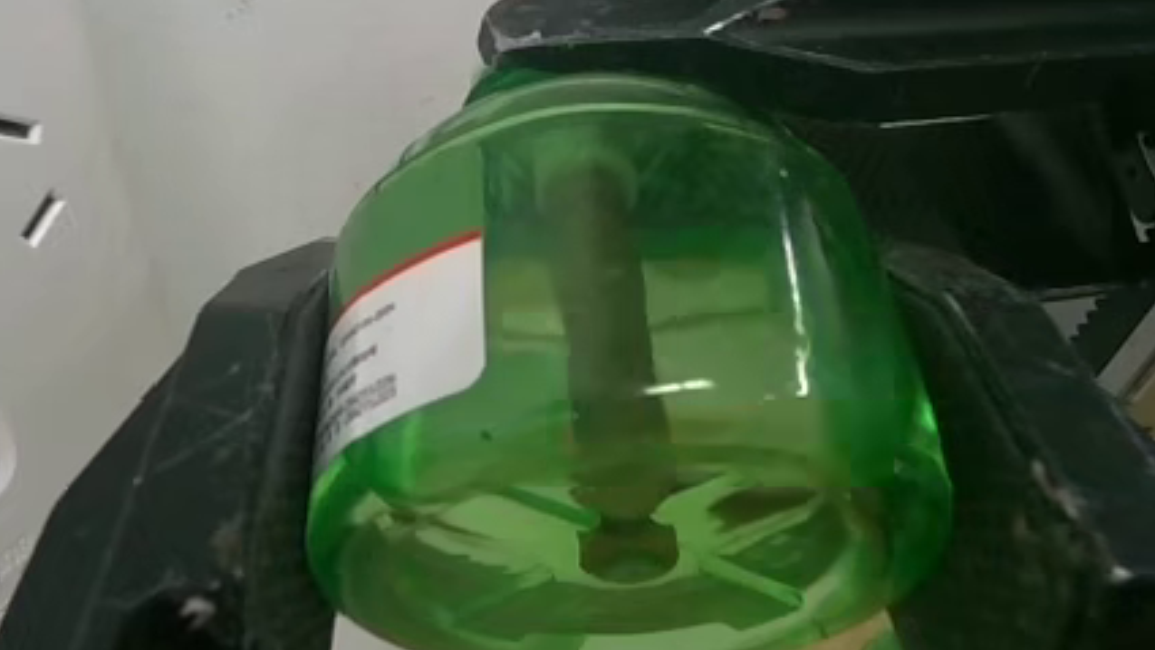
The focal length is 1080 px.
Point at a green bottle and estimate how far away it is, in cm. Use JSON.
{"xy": [626, 439], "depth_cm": 6.1}
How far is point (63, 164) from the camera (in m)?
0.17
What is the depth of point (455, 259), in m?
0.07
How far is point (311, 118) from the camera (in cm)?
23.8
